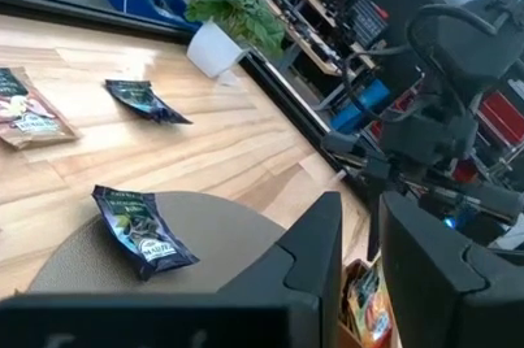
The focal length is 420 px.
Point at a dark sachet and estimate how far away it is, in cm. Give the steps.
Location: (133, 92)
Endpoints: (118, 80), (179, 122)
Size in the image = sqrt((179 - 118)^2 + (122 - 80)^2) = 74 px
True size ≈ 7.3 cm
Depth = focal length * true size / size in the image = 420 * 7.3 / 74 = 41.4 cm
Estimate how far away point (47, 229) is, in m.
0.25
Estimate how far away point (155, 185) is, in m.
0.36
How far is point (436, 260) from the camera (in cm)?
6.9
